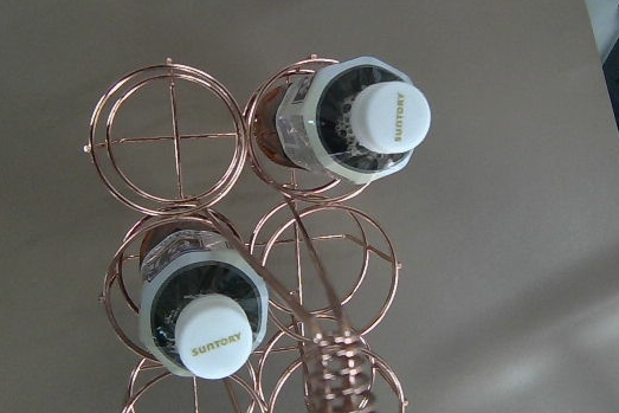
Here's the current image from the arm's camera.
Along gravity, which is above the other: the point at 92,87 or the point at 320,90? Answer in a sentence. The point at 320,90 is higher.
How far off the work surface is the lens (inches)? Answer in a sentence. It's 19 inches up.
